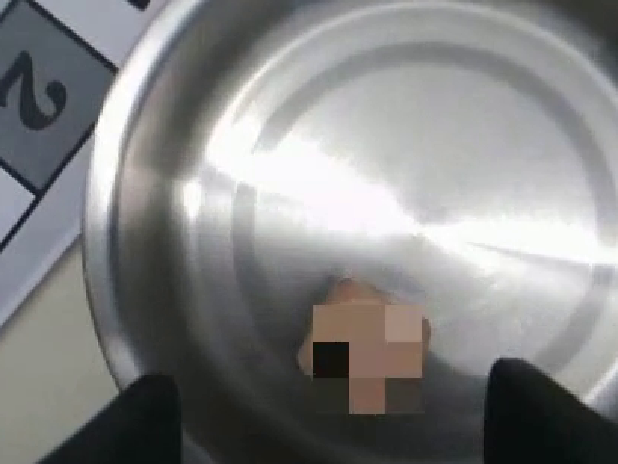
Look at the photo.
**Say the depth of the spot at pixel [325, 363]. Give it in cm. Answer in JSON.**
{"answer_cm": 19.7}

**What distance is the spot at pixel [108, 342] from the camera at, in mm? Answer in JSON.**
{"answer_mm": 187}

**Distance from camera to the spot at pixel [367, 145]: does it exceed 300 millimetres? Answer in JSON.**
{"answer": false}

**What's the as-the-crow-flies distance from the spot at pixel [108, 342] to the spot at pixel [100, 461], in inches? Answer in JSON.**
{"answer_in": 4.1}

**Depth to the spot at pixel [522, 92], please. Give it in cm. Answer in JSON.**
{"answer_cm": 22.7}

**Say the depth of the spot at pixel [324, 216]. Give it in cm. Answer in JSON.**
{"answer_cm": 22.9}

